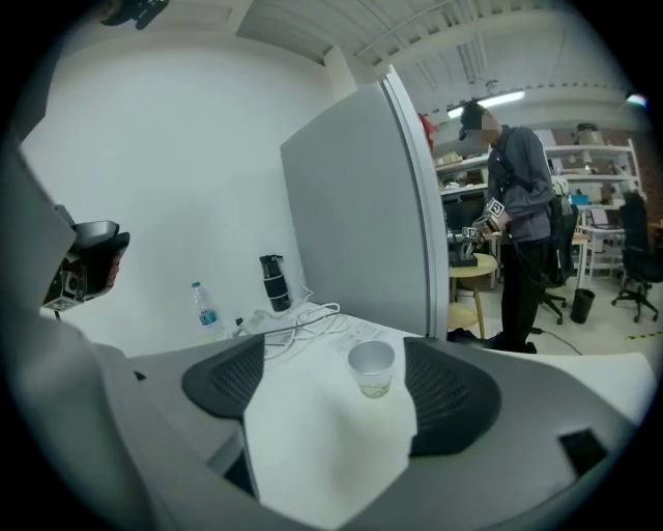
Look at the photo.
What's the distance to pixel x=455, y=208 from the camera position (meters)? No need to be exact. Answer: 2.13 m.
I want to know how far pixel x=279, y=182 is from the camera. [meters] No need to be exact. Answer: 0.75 m.
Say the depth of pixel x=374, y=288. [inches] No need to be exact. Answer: 20 in.
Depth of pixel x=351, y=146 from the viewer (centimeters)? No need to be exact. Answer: 43 cm.
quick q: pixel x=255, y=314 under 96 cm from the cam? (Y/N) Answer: Y.
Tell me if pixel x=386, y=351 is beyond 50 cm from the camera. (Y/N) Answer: N.
